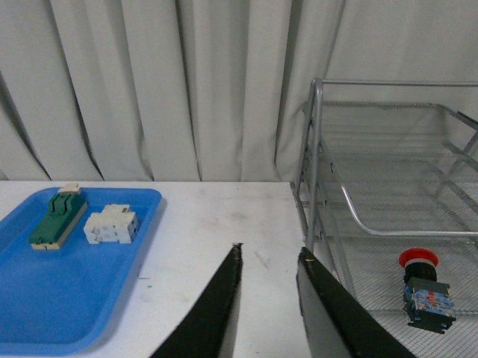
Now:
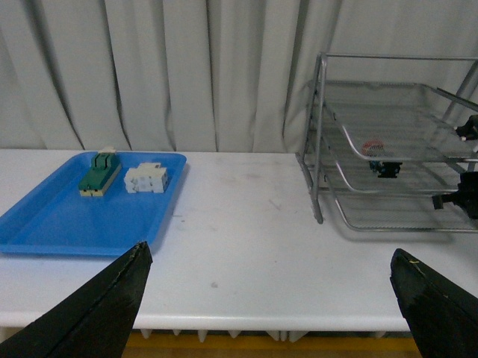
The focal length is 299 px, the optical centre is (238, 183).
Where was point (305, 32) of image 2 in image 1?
[299, 47]
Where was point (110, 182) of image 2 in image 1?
[69, 230]
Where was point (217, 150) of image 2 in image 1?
[200, 179]
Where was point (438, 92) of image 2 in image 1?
[458, 117]
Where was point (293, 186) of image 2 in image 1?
[285, 231]
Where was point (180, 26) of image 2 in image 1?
[145, 43]
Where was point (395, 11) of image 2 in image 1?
[409, 21]
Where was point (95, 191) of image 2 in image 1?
[50, 244]
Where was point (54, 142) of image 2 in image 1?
[15, 173]
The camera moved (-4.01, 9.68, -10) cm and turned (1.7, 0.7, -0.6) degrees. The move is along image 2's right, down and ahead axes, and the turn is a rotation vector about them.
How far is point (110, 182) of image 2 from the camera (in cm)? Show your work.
Same point in image 1: (69, 230)
Lens distortion: small
With the camera's turn undone = (69, 230) rotated by (-1.7, -0.7, 0.6) degrees = (63, 238)
Shift in y = 238 - 182 = 56 px
Pixels from centre = 238 - 183 = 55 px
Depth = (focal length × move down - pixels from centre × move ahead) / shift = (299 × 9.68 - 55 × (-10)) / 56 = (2894.32 - (-550)) / 56 = 3444.32 / 56 = 61.5 cm
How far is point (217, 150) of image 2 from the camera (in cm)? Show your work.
Same point in image 1: (200, 179)
Lens distortion: small
With the camera's turn undone = (200, 179) rotated by (-1.7, -0.7, 0.6) degrees = (196, 187)
Shift in y = 187 - 150 = 37 px
Pixels from centre = 187 - 183 = 4 px
Depth = (focal length × move down - pixels from centre × move ahead) / shift = (299 × 9.68 - 4 × (-10)) / 37 = (2894.32 - (-40)) / 37 = 2934.32 / 37 = 79.3 cm
